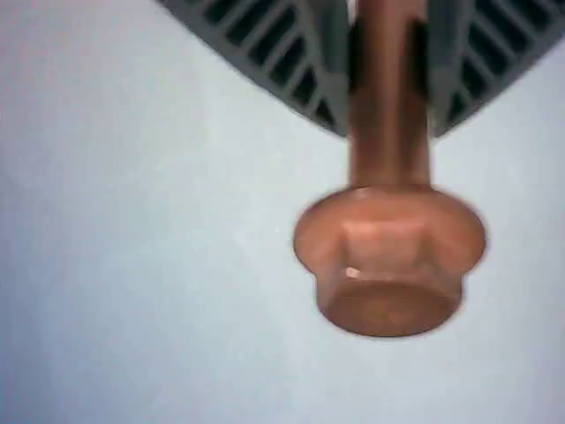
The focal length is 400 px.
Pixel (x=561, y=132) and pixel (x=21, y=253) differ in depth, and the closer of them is pixel (x=561, y=132).
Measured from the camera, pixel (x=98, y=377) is 10.0in away.
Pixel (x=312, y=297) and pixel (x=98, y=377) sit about 5.8in from each other.
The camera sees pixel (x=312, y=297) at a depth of 9.1in.
